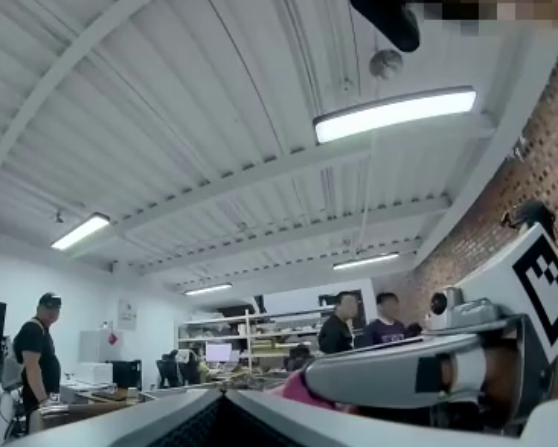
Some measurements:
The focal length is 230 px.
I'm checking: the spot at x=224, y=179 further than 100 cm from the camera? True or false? True.
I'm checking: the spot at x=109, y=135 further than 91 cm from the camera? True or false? True.
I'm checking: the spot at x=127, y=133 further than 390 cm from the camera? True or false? False.
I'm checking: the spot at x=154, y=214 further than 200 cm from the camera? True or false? True.
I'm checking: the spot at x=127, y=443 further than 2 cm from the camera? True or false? True.
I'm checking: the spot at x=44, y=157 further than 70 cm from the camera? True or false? True.
